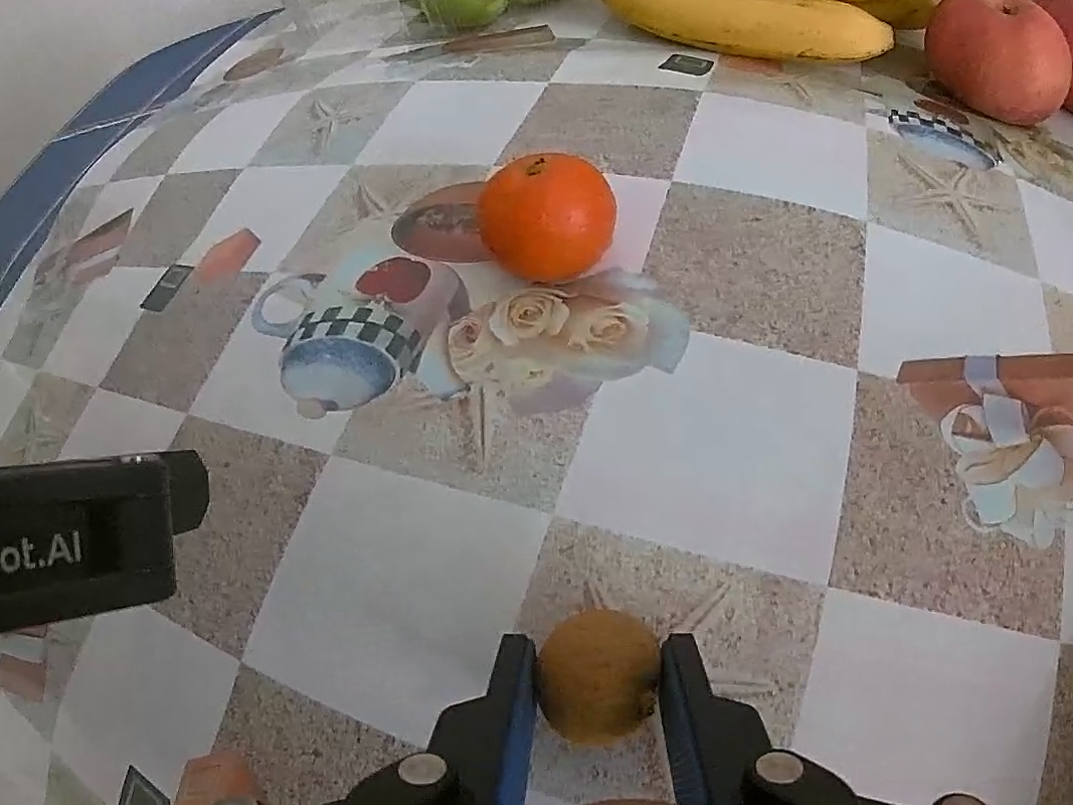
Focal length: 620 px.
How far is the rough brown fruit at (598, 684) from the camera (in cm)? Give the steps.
Actual size ≈ 2.6 cm
Opposite edges: (598, 610), (598, 745)
Apparent size = 745 - 610 = 135 px
Distance = focal length × actual size / apparent size = 620 × 2.6 / 135 = 11.9 cm
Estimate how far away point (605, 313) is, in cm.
17.0
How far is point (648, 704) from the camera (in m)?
0.113
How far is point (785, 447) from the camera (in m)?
0.148
